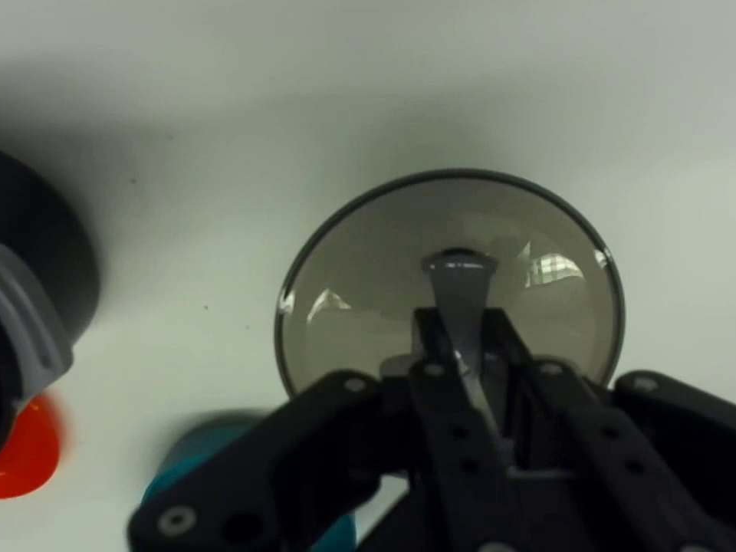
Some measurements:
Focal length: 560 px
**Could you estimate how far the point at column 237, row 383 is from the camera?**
0.283 meters.

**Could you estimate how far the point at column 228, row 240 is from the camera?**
0.247 meters.

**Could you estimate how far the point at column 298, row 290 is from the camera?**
0.179 meters.

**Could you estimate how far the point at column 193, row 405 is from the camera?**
0.289 meters.

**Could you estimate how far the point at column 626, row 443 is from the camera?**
0.096 meters.

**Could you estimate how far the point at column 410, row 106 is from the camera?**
0.222 meters.

